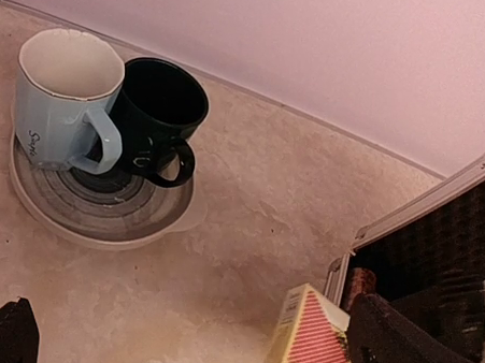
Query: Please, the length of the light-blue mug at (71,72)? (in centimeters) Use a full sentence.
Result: Measured along its longest side, the light-blue mug at (71,72) is about 12.1 centimeters.
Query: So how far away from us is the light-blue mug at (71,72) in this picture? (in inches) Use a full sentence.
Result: The light-blue mug at (71,72) is at a depth of 12.3 inches.
